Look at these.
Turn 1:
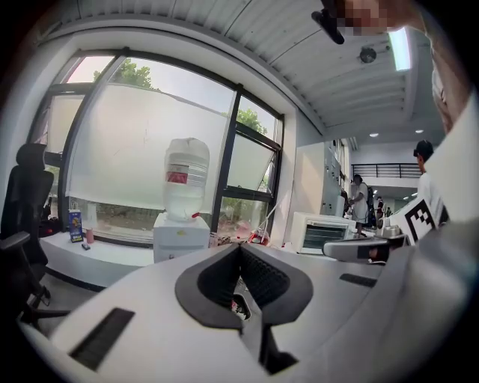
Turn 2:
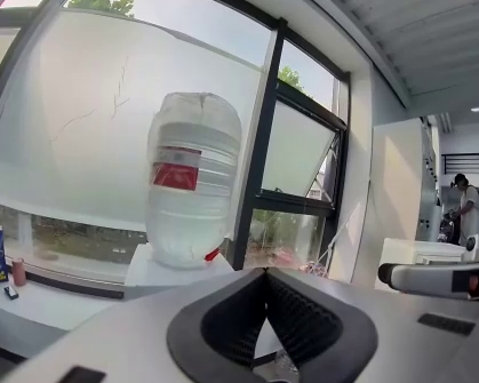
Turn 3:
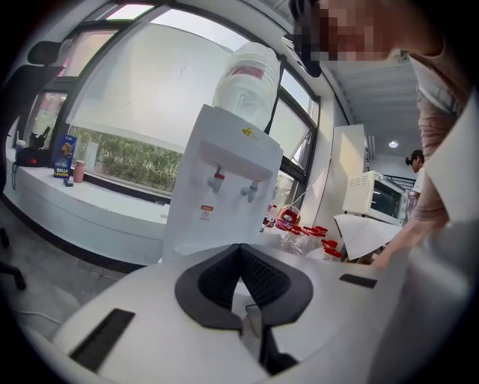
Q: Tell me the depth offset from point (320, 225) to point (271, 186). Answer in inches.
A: around -30.1 in
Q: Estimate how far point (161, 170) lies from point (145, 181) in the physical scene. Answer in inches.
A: around 5.7 in
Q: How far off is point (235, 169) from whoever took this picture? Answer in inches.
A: around 12.6 in
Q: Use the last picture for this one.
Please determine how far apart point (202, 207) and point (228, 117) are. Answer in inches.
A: around 10.0 in
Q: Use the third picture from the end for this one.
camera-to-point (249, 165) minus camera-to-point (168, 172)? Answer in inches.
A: around 38.5 in
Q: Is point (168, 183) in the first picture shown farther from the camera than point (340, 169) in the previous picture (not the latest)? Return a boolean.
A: false
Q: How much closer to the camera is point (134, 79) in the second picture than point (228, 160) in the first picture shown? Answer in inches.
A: 16.7 in
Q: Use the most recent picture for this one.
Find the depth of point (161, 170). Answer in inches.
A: around 29.3 in
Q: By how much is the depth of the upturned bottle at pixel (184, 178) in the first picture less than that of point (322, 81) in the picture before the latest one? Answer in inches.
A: 34.8 in
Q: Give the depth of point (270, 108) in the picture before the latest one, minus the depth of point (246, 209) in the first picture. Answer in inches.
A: -23.2 in
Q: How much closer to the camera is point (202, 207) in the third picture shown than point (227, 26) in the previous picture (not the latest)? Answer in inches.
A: 26.8 in
